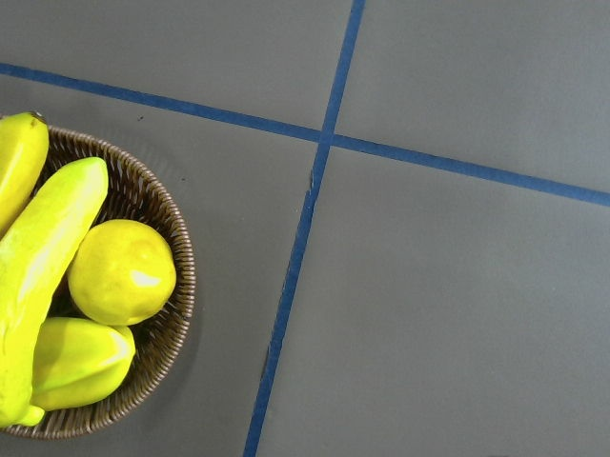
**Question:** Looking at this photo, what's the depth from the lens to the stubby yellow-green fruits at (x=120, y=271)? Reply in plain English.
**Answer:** Relative to the camera, the stubby yellow-green fruits at (x=120, y=271) sit at a depth of 0.296 meters.

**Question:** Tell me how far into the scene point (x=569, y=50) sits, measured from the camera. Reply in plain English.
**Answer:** Looking through the camera, point (x=569, y=50) is about 0.353 meters away.

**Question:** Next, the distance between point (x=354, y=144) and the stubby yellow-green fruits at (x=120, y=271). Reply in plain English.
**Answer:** The segment joining point (x=354, y=144) and the stubby yellow-green fruits at (x=120, y=271) has a length of 0.203 meters.

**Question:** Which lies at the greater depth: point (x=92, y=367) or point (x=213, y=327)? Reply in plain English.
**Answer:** Of point (x=92, y=367) and point (x=213, y=327), the camera is farther from point (x=213, y=327).

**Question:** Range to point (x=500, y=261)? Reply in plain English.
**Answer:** The z-distance from the camera to point (x=500, y=261) is 0.350 meters.

